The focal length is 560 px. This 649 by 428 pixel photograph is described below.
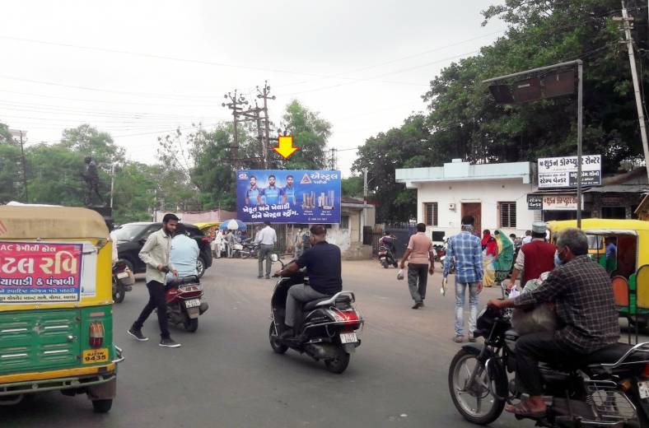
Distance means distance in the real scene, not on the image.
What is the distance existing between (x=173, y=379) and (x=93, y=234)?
2152mm

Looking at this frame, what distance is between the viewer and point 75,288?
16.3 ft

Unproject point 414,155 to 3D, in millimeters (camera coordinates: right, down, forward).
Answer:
(5863, -3828, 36125)

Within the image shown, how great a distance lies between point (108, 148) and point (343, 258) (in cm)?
4432

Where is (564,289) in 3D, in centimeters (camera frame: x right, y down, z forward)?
(186, 58, 430)

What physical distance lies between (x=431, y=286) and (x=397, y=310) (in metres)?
5.37

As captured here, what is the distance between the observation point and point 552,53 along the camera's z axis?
75.1ft

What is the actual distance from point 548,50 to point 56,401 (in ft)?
76.2

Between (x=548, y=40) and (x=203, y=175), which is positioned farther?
(x=203, y=175)

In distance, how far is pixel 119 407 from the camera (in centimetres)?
541

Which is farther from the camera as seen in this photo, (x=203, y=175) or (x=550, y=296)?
(x=203, y=175)

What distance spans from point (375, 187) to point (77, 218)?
34192 mm

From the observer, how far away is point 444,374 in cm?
664

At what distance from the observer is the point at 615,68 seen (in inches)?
890

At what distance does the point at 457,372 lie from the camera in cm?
529

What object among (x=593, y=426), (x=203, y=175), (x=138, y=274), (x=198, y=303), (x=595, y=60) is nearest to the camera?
(x=593, y=426)

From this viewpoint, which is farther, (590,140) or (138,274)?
(590,140)

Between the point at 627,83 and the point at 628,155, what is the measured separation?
5780 millimetres

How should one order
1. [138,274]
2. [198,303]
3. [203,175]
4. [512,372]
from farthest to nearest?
1. [203,175]
2. [138,274]
3. [198,303]
4. [512,372]

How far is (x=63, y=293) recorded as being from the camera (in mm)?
4910

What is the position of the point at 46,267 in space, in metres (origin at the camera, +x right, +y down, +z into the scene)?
(-2.42, 0.47, 4.84)

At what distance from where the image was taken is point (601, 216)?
23.9 m

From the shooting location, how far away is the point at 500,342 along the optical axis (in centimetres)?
484
